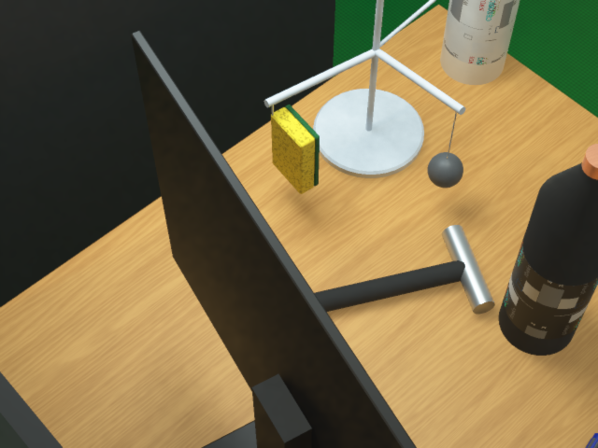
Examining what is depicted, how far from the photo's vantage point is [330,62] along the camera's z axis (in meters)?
1.824

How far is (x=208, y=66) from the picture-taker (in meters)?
1.576

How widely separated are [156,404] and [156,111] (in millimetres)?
407

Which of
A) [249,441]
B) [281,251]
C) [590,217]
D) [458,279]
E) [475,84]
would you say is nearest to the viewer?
[281,251]

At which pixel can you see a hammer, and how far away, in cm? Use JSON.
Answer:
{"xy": [420, 279], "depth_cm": 119.4}

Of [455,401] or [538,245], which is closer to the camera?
[538,245]

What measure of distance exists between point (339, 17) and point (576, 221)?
5.314ft

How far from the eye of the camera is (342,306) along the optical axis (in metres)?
1.185

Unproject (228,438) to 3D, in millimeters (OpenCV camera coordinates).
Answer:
(-75, 229, 1098)

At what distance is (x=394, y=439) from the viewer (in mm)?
625

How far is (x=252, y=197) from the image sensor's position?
128.9 centimetres

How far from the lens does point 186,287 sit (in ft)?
3.986

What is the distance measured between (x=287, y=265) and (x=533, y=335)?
1.717 feet

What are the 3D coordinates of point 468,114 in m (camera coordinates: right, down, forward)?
(0.226, -0.146, 1.366)

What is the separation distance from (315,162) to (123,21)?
0.373m

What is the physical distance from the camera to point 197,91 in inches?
62.91

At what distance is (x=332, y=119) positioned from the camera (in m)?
1.343

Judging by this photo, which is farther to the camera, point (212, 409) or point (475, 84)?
point (475, 84)
